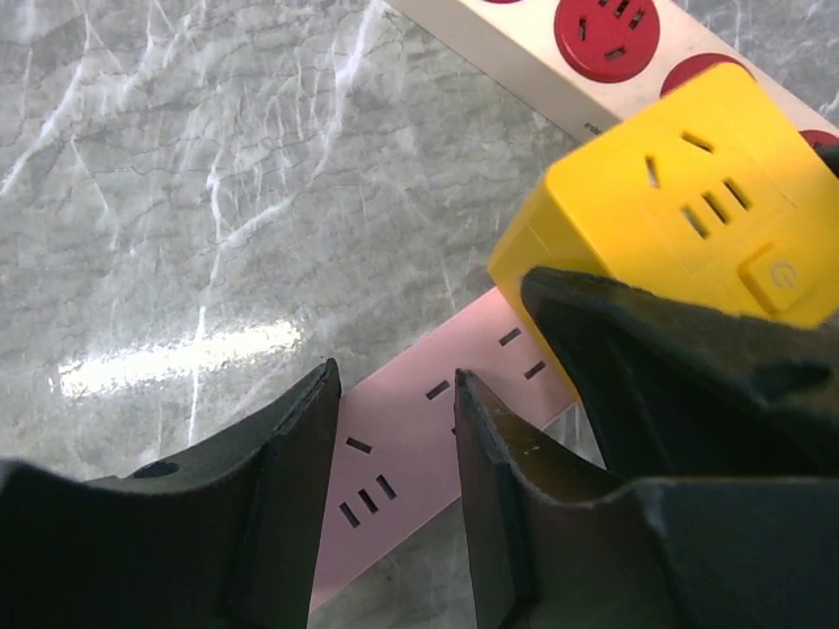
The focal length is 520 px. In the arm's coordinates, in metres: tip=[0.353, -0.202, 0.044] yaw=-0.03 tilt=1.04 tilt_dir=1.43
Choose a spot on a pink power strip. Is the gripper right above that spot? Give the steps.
Pink power strip: at (395, 464)
Where the gripper would land: (394, 379)
Error right in the image ≈ 0.001 m
Error up in the image ≈ -0.025 m
Image right, in the arm's axes = (cos(yaw), sin(yaw)) = (cos(-0.03), sin(-0.03)) = (1.000, -0.030)
Image up, in the arm's axes = (-sin(yaw), cos(yaw)) = (0.030, 1.000)
Move = error right × image right + error up × image up = 0.001 × (1.000, -0.030) + (-0.025) × (0.030, 1.000) = (0.000, -0.025) m
Target = tip + move = (0.353, -0.202) + (0.000, -0.025) = (0.353, -0.227) m
Length of the move = √(0.000² + (-0.025)²) = 0.025 m
Lined up (within 0.02 m)? 0.025 ≥ 0.02, so no
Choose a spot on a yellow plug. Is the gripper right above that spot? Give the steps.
Yellow plug: at (700, 202)
Where the gripper would land: (394, 379)
Error right in the image ≈ 0.057 m
Error up in the image ≈ 0.037 m
Image right, in the arm's axes = (cos(yaw), sin(yaw)) = (cos(-0.03), sin(-0.03)) = (1.000, -0.030)
Image up, in the arm's axes = (-sin(yaw), cos(yaw)) = (0.030, 1.000)
Move = error right × image right + error up × image up = 0.057 × (1.000, -0.030) + 0.037 × (0.030, 1.000) = (0.058, 0.035) m
Target = tip + move = (0.353, -0.202) + (0.058, 0.035) = (0.411, -0.167) m
Length of the move = √(0.058² + 0.035²) = 0.068 m
Lined up (within 0.02 m)? 0.068 ≥ 0.02, so no
